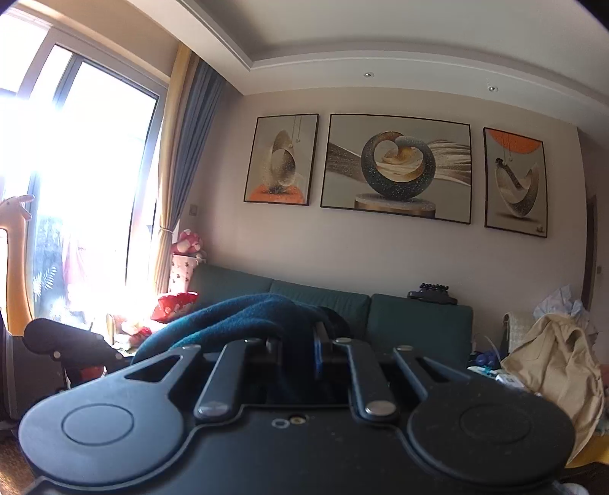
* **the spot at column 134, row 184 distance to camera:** 171 centimetres
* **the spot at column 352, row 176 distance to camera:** 175 centimetres
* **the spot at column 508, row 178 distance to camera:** 139 centimetres
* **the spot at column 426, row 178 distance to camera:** 159 centimetres
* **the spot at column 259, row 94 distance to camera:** 200 centimetres
